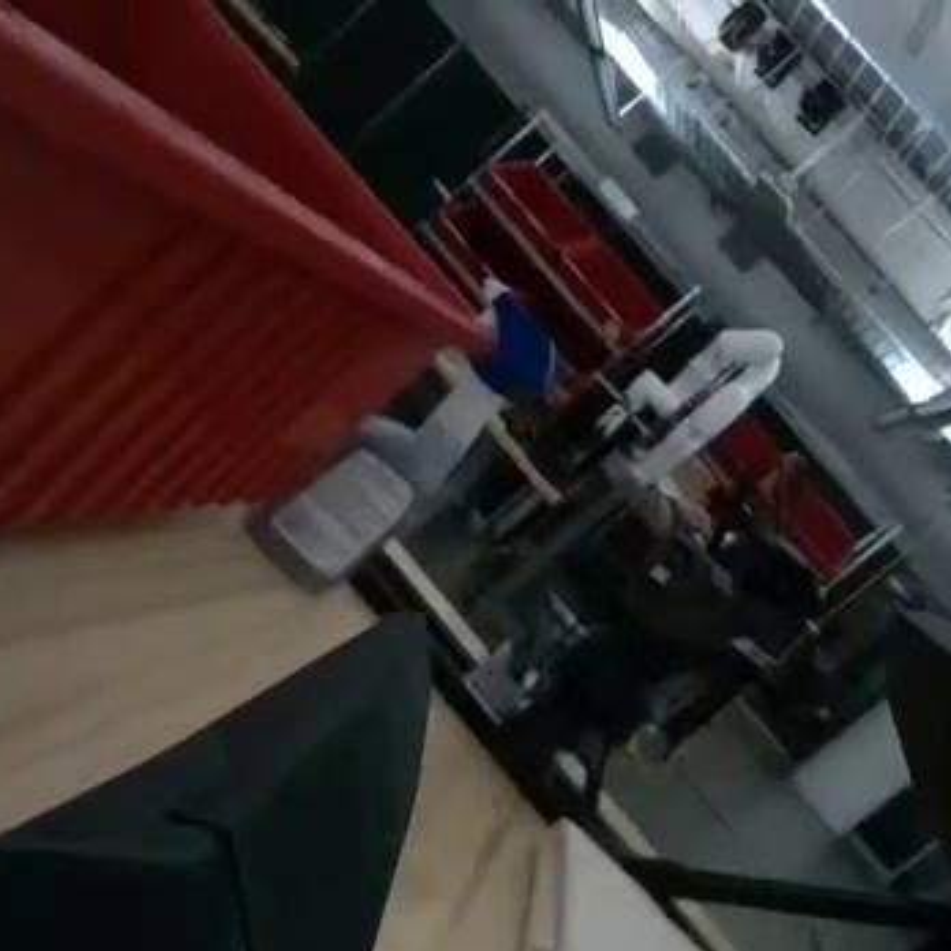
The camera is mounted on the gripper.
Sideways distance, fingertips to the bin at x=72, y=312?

19.1 centimetres to the left.

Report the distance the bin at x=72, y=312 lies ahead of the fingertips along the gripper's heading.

Approximately 21.4 centimetres.

